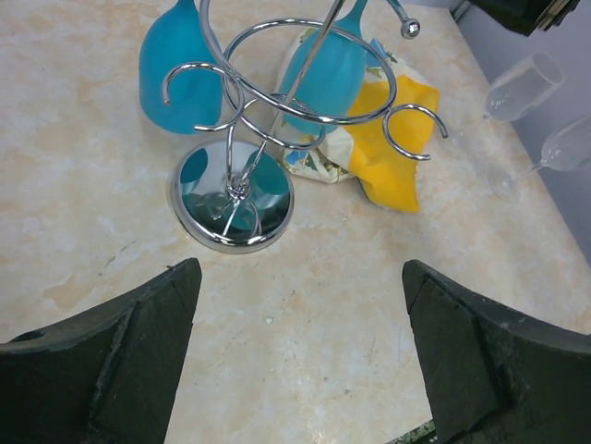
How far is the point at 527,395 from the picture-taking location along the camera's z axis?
6.7 centimetres

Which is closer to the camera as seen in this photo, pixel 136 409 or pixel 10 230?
pixel 136 409

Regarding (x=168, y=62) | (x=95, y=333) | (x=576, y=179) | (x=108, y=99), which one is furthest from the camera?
(x=576, y=179)

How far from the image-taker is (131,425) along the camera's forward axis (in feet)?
0.297

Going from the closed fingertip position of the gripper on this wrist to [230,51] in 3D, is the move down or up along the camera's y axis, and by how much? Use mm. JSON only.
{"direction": "up", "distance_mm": 155}

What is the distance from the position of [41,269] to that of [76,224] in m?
0.053

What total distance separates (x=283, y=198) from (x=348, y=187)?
0.360 feet

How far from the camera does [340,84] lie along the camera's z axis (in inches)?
13.20

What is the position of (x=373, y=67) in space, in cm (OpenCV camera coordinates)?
(11.5, -24.3, 56.1)

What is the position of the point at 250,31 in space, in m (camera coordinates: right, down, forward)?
(-0.041, -0.157, 0.296)

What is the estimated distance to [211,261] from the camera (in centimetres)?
40.2

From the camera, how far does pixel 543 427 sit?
0.066 metres

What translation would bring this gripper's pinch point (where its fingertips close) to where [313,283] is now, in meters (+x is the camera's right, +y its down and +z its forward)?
(0.015, 0.054, 0.286)

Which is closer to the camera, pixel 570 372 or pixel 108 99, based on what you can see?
pixel 570 372

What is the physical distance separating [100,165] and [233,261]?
18.2cm

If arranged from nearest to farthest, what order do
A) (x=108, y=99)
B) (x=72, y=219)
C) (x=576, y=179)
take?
1. (x=72, y=219)
2. (x=108, y=99)
3. (x=576, y=179)

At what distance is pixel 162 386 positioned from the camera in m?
0.109

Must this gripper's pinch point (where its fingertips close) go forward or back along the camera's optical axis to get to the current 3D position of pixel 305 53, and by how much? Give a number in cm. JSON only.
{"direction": "forward", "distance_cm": 18.7}

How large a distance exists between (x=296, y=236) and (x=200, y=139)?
6.79 inches

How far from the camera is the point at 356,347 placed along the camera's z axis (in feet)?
1.388

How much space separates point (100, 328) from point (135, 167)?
14.65 inches

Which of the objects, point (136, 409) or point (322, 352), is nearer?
point (136, 409)

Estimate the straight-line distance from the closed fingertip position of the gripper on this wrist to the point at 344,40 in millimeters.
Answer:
245

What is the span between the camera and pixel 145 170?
41.5 cm

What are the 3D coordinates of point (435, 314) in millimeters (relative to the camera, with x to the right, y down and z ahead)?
(42, 29, 113)

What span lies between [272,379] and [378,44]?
0.496 metres

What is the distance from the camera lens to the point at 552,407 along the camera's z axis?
0.061m
